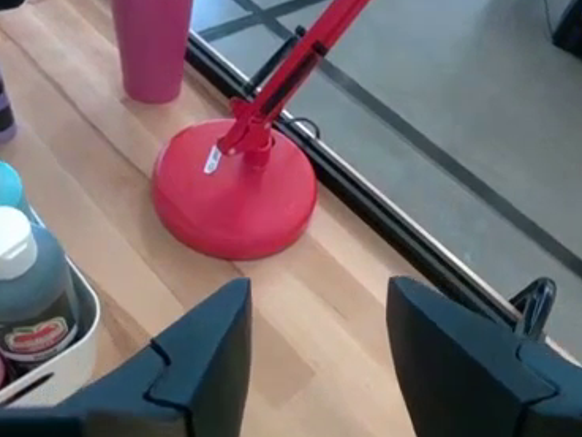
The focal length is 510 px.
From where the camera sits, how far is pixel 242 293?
3.82 inches

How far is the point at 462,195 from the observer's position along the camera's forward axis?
173.5cm

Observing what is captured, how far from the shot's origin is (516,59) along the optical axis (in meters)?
2.300

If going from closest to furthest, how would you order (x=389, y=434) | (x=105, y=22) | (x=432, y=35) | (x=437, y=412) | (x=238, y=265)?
(x=437, y=412) → (x=389, y=434) → (x=238, y=265) → (x=105, y=22) → (x=432, y=35)

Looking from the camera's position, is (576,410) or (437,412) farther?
(437,412)

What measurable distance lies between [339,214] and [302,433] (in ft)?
0.660

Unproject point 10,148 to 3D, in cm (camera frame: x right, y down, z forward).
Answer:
(-25.3, -6.3, 45.6)

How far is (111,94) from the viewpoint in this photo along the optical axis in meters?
0.518

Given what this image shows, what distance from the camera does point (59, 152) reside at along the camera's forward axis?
463 millimetres

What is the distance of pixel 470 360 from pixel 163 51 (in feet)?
1.505

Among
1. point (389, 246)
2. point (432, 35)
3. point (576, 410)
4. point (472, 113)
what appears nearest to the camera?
point (576, 410)

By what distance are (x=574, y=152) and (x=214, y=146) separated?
1.924 metres

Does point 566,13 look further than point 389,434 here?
Yes

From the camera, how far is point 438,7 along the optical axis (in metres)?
2.443

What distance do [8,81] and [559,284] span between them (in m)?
1.582

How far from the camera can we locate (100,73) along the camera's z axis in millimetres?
534

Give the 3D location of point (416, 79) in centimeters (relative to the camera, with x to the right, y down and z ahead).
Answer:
(50.4, -55.6, 207.1)

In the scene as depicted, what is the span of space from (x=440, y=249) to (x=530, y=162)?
162.9 cm

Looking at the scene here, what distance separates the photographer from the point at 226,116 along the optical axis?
0.533 metres

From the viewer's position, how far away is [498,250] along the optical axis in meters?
1.623

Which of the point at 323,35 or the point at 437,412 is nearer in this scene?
the point at 437,412

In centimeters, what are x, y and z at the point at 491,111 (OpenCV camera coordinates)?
(79.0, -42.2, 204.1)

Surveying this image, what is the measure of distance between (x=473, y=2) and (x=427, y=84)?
2.575ft
